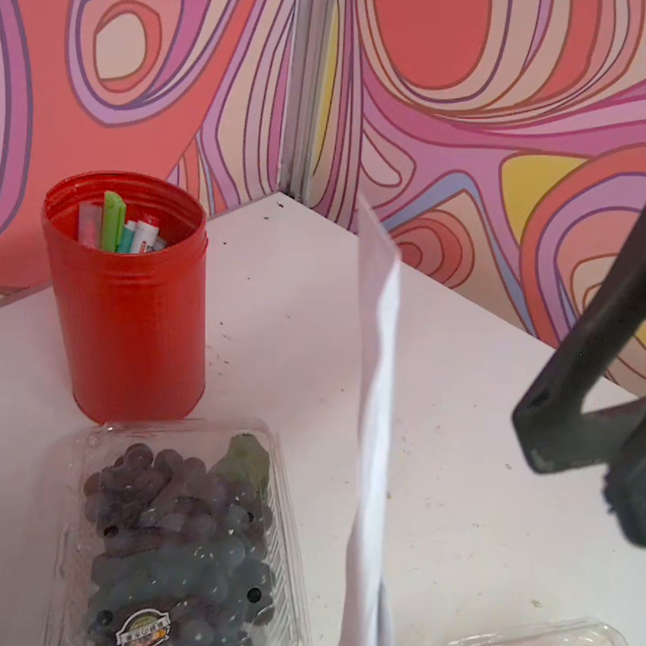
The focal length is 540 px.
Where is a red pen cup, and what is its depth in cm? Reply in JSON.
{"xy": [127, 298], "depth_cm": 36.3}
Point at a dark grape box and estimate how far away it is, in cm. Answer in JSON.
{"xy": [175, 615], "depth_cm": 27.7}
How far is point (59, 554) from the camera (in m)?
0.36
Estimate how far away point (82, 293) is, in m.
0.36
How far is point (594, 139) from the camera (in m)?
0.58
